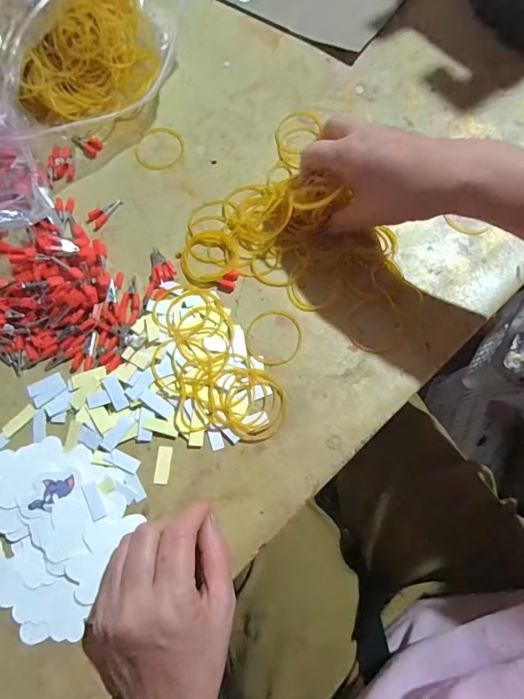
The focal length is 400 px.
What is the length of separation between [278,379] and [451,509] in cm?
23.5

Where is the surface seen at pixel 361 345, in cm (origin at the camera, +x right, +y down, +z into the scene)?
(8.6, -0.3, 34.5)

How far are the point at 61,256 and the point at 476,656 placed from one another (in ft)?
1.504

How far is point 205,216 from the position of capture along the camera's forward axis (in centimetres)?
37.6

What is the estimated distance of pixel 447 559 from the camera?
387 millimetres

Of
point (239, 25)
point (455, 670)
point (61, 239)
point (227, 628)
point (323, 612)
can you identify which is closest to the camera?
point (227, 628)

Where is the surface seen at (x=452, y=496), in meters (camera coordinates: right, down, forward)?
(0.195, 0.151, 0.407)

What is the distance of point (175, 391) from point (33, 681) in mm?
221

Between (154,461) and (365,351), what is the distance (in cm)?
19.8

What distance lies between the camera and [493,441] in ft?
3.201

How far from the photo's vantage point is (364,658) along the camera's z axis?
361mm

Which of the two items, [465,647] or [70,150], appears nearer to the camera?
[465,647]

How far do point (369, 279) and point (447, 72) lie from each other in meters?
0.258

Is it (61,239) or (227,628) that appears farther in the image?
(61,239)

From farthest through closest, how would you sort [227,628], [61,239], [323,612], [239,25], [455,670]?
[239,25]
[323,612]
[61,239]
[455,670]
[227,628]

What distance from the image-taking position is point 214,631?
256 millimetres

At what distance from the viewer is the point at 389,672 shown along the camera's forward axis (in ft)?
1.049

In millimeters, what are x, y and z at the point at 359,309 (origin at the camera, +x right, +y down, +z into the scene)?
(87, -36, 353)

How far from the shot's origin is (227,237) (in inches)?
14.53

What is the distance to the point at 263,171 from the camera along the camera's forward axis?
0.391 m

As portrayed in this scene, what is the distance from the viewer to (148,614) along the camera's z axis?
23.2 cm

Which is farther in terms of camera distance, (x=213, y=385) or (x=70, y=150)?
(x=70, y=150)

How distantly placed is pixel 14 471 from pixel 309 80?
0.461m
